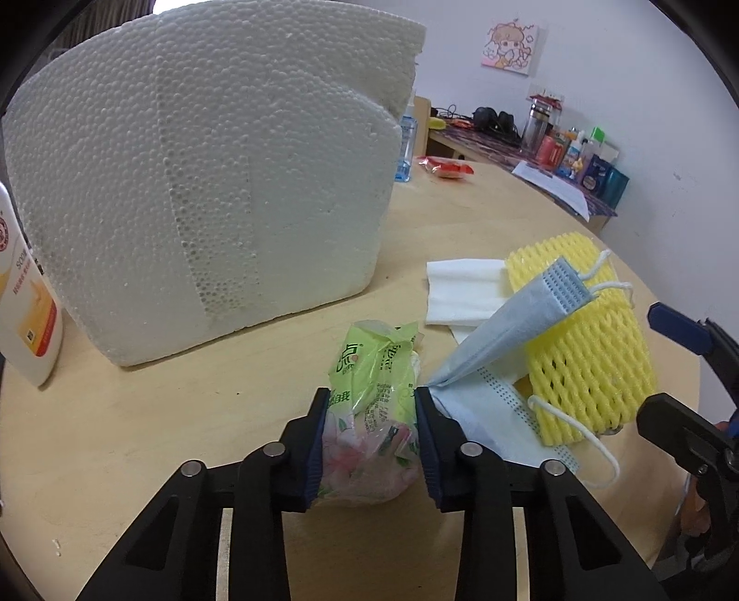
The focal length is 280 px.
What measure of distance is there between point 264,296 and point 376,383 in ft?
0.239

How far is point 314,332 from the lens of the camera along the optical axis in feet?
0.504

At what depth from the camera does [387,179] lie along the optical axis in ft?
0.390

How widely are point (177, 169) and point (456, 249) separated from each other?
21.5 cm

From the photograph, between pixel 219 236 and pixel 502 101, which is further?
pixel 502 101

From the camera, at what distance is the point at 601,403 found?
0.304 ft

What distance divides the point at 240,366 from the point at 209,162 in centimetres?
9.7

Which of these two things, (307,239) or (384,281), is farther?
(384,281)

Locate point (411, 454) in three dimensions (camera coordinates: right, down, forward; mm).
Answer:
(14, 48, 95)

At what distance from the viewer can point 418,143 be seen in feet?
2.412

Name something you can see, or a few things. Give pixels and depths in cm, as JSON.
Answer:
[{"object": "white foam box", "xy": [208, 185], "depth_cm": 7.9}, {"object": "green tissue pack", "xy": [374, 407], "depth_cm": 9.6}, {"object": "blue face mask", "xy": [504, 342], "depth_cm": 10.6}]

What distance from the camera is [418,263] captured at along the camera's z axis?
210 millimetres

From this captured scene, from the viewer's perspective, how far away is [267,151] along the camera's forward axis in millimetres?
82

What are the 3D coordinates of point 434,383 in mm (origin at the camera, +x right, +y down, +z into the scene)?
(30, 29, 131)

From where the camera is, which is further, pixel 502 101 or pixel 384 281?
pixel 502 101

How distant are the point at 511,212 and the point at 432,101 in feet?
4.915

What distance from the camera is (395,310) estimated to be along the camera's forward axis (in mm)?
173

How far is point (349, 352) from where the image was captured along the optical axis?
0.108 m
